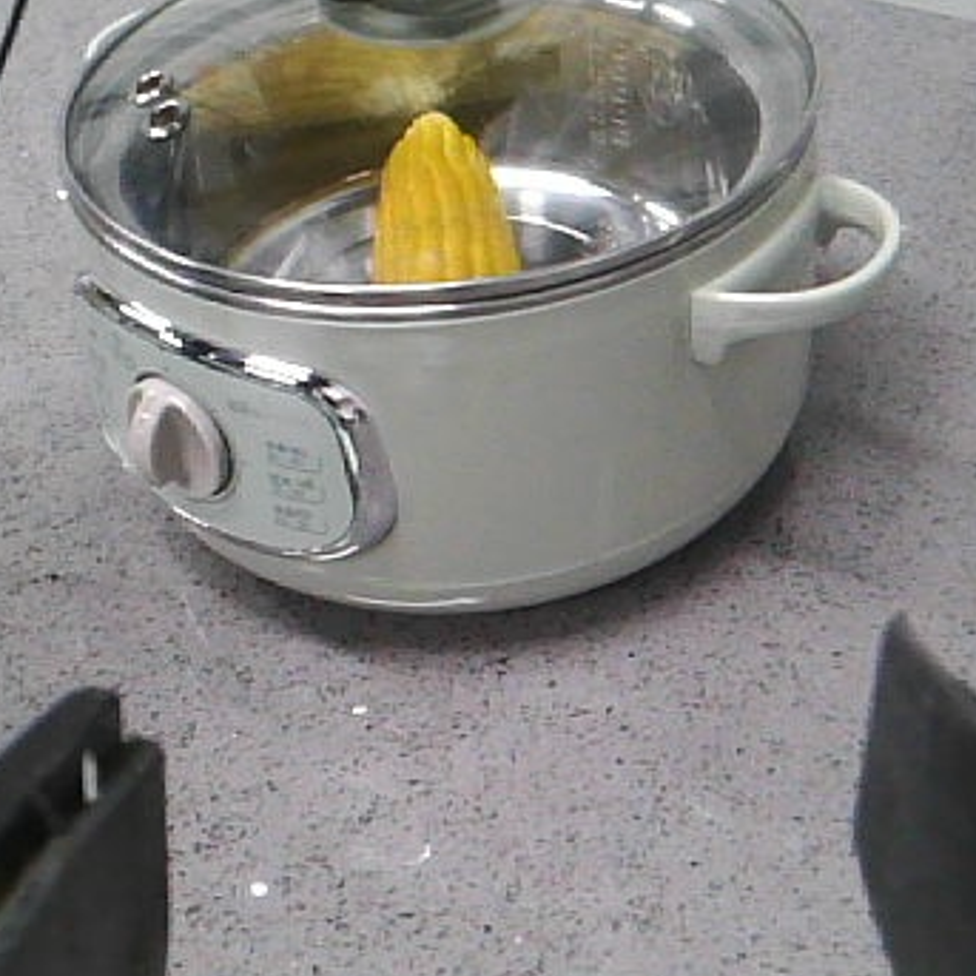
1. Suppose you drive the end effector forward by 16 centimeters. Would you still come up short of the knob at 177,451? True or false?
true
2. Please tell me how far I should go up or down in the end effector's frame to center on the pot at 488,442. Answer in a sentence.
The up/down move of the end effector in its own frame that lines it up with the pot at 488,442 is 0.08 meters down.
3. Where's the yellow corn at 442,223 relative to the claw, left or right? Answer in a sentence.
To grasp the yellow corn at 442,223, the jaws have to slide left.
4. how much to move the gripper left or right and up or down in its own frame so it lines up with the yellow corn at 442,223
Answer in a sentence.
The sideways and vertical offset from the gripper's axis to the yellow corn at 442,223 is 0.02 meters to the left and 0.04 meters down.
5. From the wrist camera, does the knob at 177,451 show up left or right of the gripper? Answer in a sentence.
The knob at 177,451 is positioned to the gripper's left.
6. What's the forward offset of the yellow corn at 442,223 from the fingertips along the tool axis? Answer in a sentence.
The along-axis distance from the fingertips to the yellow corn at 442,223 works out to 0.35 meters.
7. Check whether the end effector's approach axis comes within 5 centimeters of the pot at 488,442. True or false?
false
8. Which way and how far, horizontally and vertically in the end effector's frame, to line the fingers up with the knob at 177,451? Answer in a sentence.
The sideways and vertical offset from the gripper's axis to the knob at 177,451 is 0.09 meters to the left and 0.09 meters down.
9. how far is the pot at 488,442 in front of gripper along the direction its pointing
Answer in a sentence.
Along where the gripper points, the separation between its tips and the pot at 488,442 is 0.26 meters.
